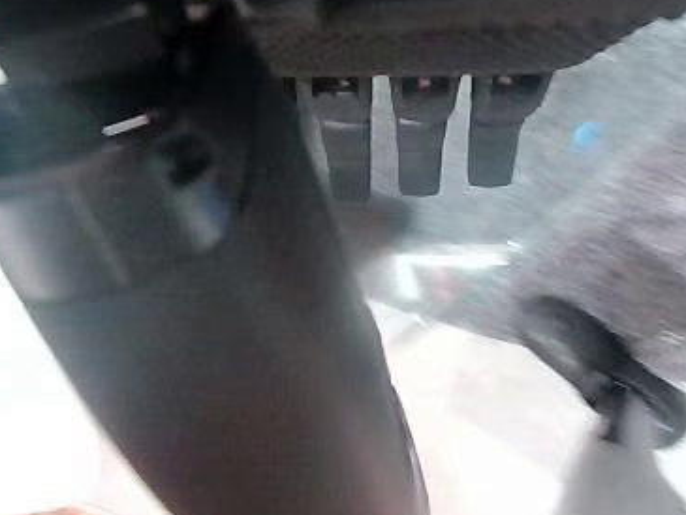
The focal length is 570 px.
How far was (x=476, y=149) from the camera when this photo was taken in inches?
5.15

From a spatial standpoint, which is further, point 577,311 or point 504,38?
point 577,311

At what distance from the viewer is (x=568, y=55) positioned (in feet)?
0.24

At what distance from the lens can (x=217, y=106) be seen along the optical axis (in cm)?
6.1

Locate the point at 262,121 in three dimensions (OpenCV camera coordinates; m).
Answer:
(-0.009, -0.016, 0.065)

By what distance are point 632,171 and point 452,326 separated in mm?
287

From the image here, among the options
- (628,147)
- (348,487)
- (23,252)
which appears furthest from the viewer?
(628,147)

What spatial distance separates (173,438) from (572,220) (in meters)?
0.59

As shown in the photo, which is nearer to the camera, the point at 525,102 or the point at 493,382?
the point at 525,102

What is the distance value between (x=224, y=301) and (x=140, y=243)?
12 mm

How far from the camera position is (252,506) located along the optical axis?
8.4 cm

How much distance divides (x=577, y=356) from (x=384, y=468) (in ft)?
1.77

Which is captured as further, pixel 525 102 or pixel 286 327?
pixel 525 102

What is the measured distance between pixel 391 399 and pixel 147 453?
3.8cm

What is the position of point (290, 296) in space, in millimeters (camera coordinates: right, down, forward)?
(-7, 5, 71)

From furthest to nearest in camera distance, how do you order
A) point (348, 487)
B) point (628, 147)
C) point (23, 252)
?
1. point (628, 147)
2. point (348, 487)
3. point (23, 252)

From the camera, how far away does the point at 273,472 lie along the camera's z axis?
0.269ft

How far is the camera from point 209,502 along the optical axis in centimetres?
8.3

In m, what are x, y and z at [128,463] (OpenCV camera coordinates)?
(-0.029, 0.028, 0.080)

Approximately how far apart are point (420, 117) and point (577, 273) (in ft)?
1.78

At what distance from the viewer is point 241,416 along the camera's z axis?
76 millimetres

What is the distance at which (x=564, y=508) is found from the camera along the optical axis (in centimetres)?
37.6

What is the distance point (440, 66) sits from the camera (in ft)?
0.26
